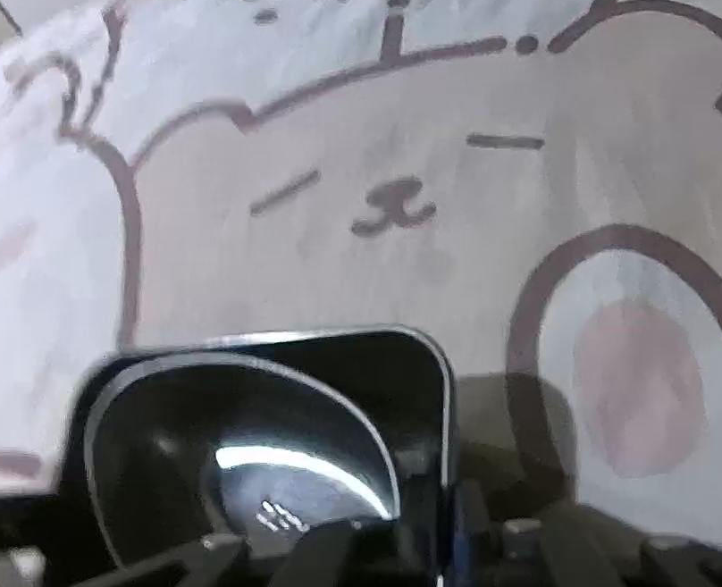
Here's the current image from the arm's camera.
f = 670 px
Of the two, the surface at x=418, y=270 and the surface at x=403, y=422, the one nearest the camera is the surface at x=403, y=422.
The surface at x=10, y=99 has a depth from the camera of 19 inches.
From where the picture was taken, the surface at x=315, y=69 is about 14 inches away.
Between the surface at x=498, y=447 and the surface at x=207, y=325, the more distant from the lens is the surface at x=207, y=325.
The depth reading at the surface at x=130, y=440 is 8 inches.
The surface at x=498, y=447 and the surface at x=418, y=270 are 3 inches apart.
